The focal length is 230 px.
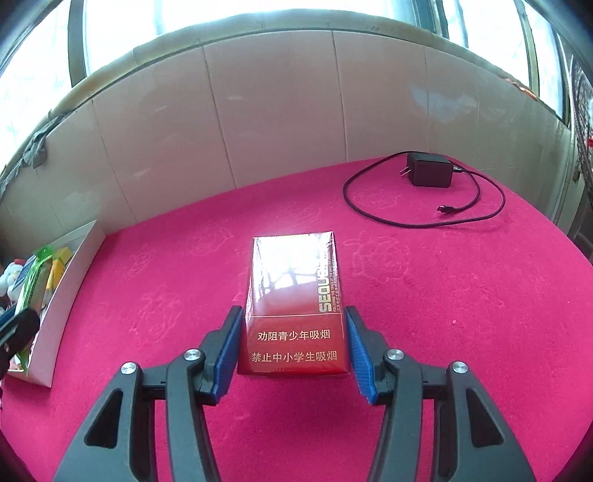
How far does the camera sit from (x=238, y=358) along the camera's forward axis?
0.323ft

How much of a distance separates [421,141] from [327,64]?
0.248 metres

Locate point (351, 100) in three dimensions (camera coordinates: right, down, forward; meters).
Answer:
(0.096, -0.249, 0.309)

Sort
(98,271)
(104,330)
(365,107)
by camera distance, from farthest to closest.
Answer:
1. (365,107)
2. (98,271)
3. (104,330)

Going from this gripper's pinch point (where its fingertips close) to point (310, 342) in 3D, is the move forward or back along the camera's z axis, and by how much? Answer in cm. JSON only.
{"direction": "back", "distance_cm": 3.1}

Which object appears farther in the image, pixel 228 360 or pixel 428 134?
pixel 428 134

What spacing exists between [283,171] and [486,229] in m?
0.314

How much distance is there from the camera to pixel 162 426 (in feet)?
0.344

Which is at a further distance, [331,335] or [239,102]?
[239,102]

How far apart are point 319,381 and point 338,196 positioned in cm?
23.0

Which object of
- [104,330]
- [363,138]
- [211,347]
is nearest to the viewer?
[211,347]

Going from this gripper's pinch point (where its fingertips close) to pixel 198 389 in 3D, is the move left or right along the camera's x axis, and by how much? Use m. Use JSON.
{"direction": "left", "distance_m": 0.033}

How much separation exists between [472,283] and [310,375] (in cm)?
16.5

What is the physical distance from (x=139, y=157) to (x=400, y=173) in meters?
0.418

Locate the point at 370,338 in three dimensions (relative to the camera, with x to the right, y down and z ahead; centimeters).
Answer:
(3.3, 3.6, 8.8)

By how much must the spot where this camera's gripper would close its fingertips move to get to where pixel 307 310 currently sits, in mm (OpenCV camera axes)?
(6, -8, -21)

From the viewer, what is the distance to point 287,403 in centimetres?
11.9

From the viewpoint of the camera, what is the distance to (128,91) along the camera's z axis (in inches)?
8.25

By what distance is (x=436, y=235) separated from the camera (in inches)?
8.15

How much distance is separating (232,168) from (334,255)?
278 mm

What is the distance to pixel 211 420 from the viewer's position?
112 millimetres

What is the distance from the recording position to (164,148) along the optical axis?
28.7 centimetres

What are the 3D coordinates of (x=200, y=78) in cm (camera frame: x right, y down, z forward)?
(-13.4, -24.9, 23.8)

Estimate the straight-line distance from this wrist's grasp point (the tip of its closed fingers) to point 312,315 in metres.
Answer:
0.026

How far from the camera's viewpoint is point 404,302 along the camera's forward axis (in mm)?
159

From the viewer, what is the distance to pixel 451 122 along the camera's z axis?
0.359 m

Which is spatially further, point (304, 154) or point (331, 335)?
point (304, 154)
